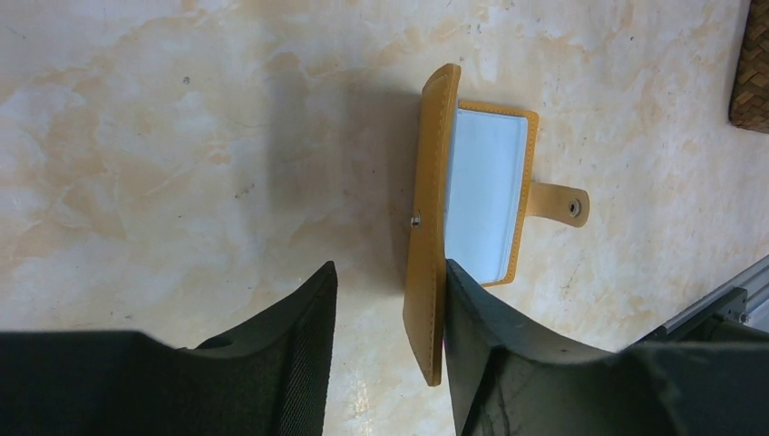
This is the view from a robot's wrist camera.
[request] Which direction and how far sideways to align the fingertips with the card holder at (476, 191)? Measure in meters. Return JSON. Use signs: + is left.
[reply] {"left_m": -0.045}
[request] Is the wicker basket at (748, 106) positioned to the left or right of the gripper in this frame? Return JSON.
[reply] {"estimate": "right"}
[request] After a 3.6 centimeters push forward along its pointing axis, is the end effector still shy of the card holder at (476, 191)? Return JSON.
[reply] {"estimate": true}
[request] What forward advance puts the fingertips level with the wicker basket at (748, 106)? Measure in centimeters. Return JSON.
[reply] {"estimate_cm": 23.4}
